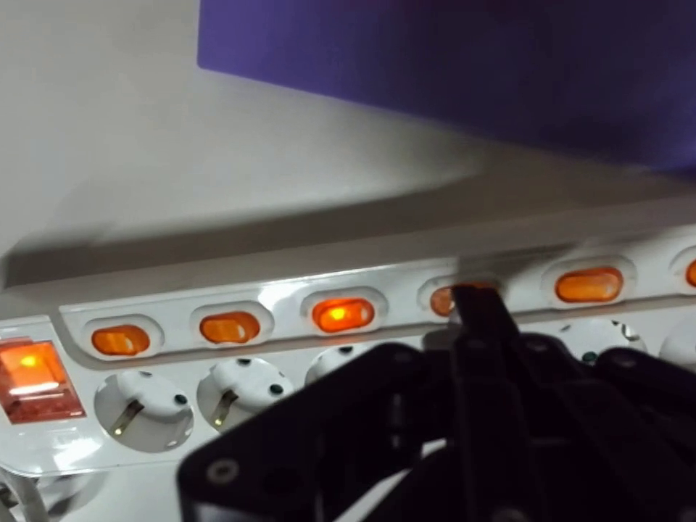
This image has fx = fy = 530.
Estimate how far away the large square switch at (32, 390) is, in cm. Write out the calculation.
Physical size ~ 3.5 cm
Endpoints: (9, 339), (46, 420)
Apparent size = sqrt((46 - 9)**2 + (420 - 339)**2) = 89 px
Depth = focal length * physical size / apparent size = 530 * 3.5 / 89 = 20.8 cm
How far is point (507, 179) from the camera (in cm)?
20.4
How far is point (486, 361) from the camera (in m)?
0.12
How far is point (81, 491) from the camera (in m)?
0.28
